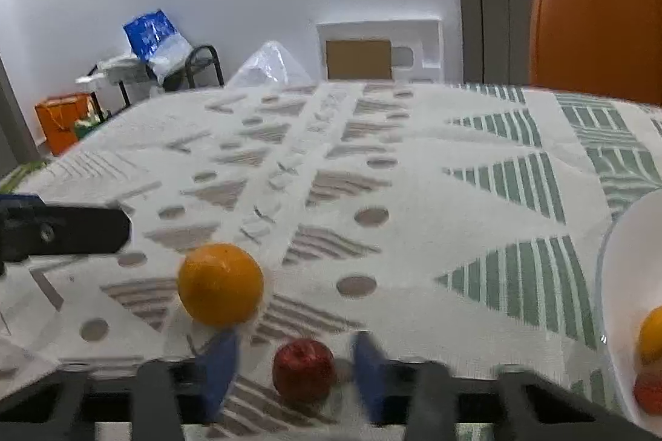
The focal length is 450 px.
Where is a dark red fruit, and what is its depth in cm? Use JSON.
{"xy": [304, 365], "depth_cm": 15.9}
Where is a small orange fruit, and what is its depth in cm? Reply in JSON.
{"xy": [219, 280], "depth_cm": 19.0}
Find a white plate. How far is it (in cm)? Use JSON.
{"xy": [653, 256], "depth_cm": 15.2}
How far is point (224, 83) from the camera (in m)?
1.877
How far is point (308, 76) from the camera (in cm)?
160.0
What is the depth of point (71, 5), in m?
1.890
